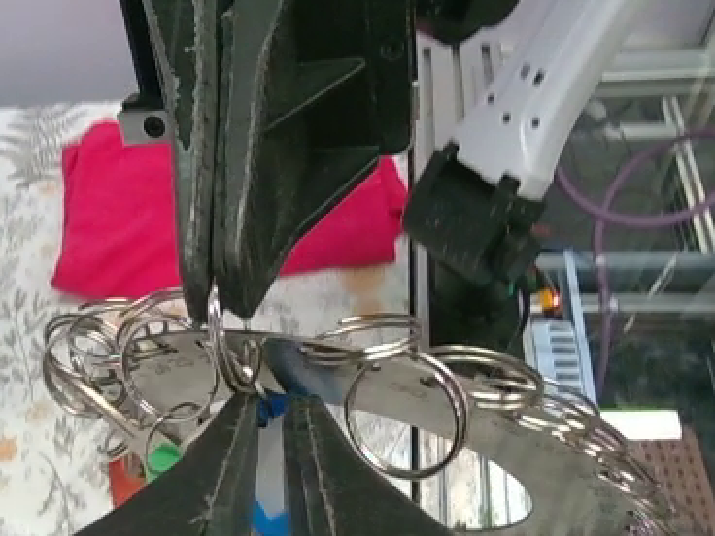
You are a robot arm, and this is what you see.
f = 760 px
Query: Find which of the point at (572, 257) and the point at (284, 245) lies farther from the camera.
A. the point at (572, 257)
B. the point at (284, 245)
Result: A. the point at (572, 257)
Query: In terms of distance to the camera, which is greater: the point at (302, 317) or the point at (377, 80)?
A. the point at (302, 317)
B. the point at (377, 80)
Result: A. the point at (302, 317)
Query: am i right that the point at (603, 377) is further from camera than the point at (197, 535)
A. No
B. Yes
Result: B. Yes
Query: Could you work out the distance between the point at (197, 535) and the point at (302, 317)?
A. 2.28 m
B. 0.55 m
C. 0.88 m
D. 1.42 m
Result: B. 0.55 m
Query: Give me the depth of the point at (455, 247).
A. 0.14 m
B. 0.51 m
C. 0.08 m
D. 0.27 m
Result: B. 0.51 m
